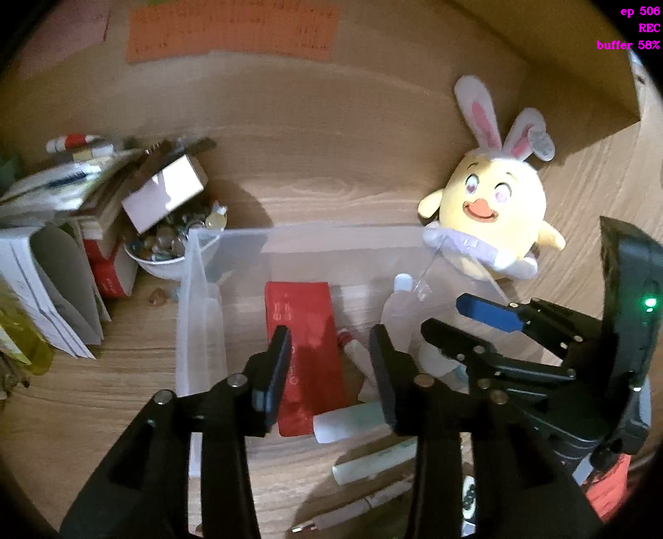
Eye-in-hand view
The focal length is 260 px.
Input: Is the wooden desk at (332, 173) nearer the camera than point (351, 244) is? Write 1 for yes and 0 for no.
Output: 0
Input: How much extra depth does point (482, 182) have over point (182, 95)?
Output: 3.5 in
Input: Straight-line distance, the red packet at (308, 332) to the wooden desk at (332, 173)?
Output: 7.7 in
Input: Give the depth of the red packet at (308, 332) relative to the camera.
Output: 7.6 in
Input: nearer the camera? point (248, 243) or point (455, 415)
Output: Point (455, 415)
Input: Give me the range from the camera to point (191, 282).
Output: 5.6 in
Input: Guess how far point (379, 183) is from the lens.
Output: 12.8 in
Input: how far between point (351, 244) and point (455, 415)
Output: 7.0 in
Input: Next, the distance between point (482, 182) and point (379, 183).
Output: 5.5 in
